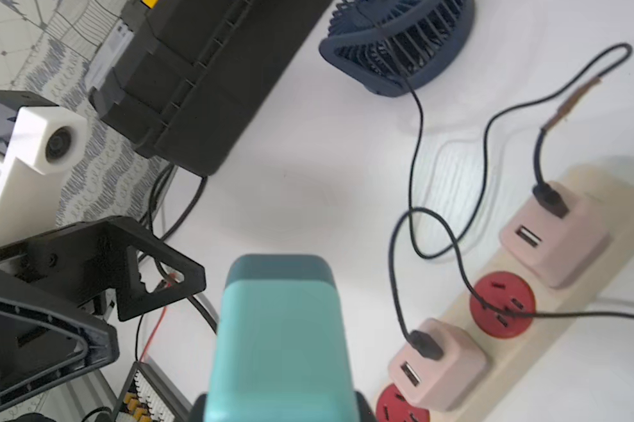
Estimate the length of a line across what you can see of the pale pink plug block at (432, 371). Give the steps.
Actual size ≈ 5.2 cm
Edge pixels: (407, 401), (466, 332)
Size in the image = √((466 - 407)² + (401 - 332)²) = 91 px
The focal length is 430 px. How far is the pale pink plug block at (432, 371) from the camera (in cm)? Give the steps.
Depth = focal length · actual size / size in the image = 430 · 5.2 / 91 = 24.6 cm
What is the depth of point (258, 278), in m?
0.096
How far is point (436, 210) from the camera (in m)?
0.352
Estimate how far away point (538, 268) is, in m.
0.236
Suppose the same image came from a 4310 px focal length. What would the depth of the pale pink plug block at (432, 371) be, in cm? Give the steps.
Depth = focal length · actual size / size in the image = 4310 · 5.2 / 91 = 246.3 cm
